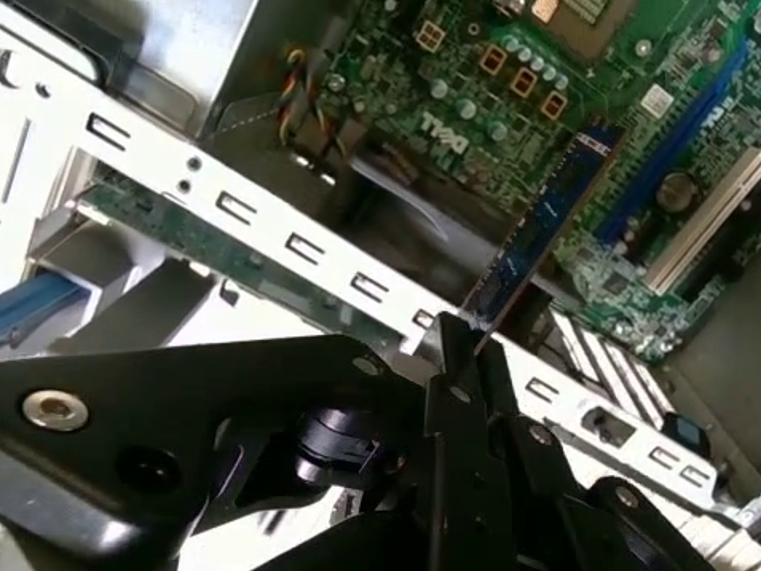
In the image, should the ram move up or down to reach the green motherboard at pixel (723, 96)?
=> up
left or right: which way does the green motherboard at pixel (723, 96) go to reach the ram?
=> left
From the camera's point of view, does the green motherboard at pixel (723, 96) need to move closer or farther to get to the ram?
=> closer
